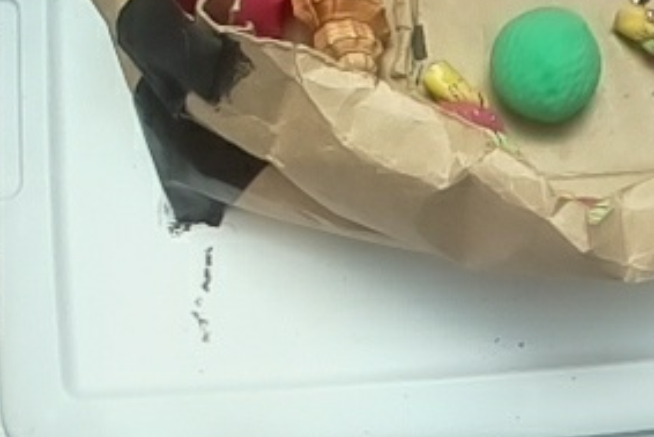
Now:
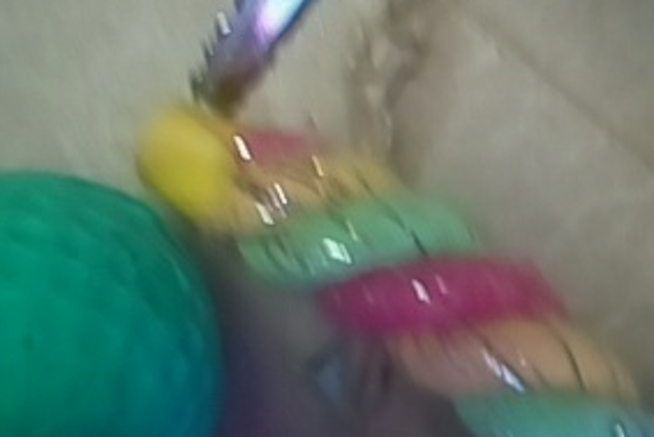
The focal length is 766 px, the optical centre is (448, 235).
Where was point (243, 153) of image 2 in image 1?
[650, 15]
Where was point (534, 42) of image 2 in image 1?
out of view
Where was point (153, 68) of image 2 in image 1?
out of view
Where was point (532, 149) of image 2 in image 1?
out of view
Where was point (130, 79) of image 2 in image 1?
out of view
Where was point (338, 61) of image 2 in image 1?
out of view
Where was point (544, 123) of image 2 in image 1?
out of view
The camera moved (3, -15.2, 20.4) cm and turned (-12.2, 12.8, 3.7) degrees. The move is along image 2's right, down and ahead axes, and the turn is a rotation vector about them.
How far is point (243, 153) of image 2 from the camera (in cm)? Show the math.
Same point in image 1: (650, 15)
Lens distortion: small
Corrected for the turn = (650, 15) rotated by (12.2, -12.8, -3.7) degrees = (463, -174)
Disparity in y = -174 - 153 = -327 px
Pixels from centre = -174 - 235 = -409 px
Depth = (focal length * move down - pixels from centre * move ahead) / disparity = (766 * (-15.2) - (-409) * 20.4) / (-327) = (-11643.2 - (-8343.6)) / (-327) = -3299.6 / (-327) = 10.1 cm
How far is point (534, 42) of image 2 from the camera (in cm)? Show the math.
Same point in image 1: out of view, so can't triangulate
Depth ≈ 11.0 cm
